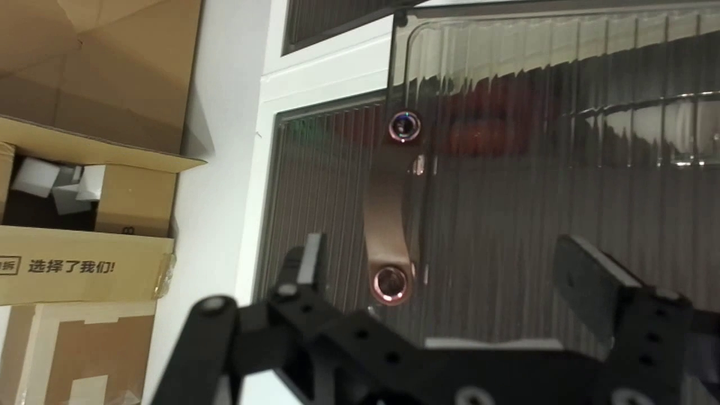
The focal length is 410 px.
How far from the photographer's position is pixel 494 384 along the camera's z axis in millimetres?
80

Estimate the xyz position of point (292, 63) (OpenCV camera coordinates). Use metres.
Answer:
(-0.063, -0.128, 0.377)

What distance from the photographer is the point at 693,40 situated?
0.195m

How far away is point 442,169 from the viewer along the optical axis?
0.890 ft

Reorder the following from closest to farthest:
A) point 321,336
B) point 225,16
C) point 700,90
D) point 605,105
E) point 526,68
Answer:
point 321,336, point 700,90, point 605,105, point 526,68, point 225,16

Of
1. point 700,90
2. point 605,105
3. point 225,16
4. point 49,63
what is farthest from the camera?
point 225,16

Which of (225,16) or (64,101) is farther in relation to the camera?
(225,16)

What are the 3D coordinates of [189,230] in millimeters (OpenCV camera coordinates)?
(-434, 69, 1046)

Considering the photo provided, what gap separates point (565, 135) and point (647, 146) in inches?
1.50

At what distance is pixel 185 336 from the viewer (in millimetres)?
96

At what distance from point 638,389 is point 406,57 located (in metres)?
0.260

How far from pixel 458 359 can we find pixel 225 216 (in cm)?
93.4

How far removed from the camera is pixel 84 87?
965 millimetres

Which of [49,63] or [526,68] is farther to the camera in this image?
[49,63]

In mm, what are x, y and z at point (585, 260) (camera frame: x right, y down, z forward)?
(75, 19, 139)

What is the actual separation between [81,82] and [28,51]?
109 mm

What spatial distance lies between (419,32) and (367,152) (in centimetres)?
9.2

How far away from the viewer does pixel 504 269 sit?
0.787 ft

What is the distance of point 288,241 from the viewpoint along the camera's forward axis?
371 millimetres

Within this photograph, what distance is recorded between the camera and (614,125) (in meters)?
0.212

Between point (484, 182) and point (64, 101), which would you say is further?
point (64, 101)

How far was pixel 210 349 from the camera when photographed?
91 mm

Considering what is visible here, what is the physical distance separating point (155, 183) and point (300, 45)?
2.772 feet
